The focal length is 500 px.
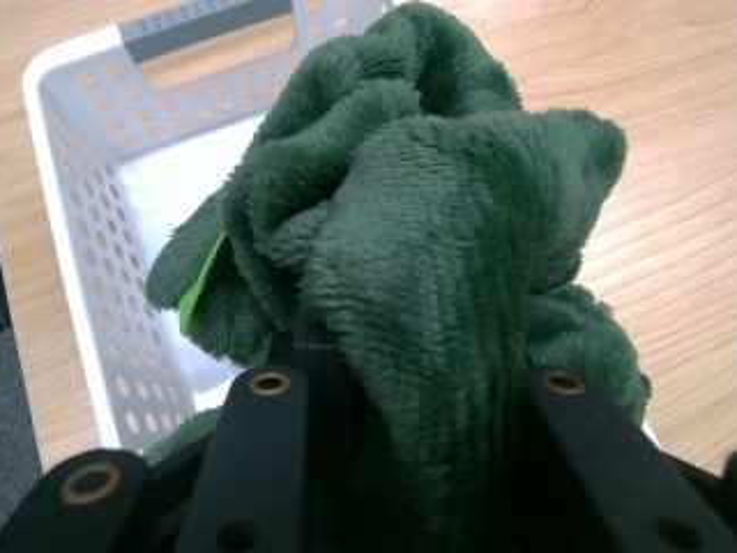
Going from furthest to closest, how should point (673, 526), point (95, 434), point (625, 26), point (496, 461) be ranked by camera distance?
point (625, 26), point (95, 434), point (496, 461), point (673, 526)

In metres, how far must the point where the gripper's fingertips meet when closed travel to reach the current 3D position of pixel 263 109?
0.210

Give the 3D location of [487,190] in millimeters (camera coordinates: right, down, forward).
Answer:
(16, -12, 70)

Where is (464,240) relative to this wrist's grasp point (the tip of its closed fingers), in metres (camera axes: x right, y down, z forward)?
(0.011, -0.012, -0.045)

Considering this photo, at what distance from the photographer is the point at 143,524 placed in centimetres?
5.9

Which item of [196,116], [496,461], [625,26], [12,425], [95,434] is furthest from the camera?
[12,425]

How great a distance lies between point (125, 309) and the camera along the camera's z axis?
0.213 m

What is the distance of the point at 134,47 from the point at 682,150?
29.5cm

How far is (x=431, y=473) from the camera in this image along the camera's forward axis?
0.068 metres

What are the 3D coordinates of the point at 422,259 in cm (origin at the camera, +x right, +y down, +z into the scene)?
(0.7, -0.2, 6.8)

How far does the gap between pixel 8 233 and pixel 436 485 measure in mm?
291

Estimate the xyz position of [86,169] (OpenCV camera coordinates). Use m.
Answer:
(-0.134, -0.051, 0.229)

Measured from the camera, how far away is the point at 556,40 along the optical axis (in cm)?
31.4

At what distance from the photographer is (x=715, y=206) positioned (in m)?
0.283

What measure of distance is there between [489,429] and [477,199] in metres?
0.032

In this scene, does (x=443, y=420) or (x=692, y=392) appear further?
(x=692, y=392)

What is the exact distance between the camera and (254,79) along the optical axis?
263mm

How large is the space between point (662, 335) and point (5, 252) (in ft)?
1.146

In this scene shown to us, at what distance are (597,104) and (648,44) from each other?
5.7 centimetres

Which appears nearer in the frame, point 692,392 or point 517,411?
point 517,411

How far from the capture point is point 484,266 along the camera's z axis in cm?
6.9

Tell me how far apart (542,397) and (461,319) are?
1.7cm

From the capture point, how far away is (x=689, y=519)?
5.1 centimetres

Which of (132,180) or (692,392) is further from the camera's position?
(132,180)

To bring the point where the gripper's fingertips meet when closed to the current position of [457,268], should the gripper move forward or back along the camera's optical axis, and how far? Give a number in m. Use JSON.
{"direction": "back", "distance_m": 0.046}

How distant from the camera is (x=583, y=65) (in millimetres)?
309

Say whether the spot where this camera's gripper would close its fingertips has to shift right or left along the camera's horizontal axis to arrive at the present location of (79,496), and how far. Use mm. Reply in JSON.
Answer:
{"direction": "left", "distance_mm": 35}
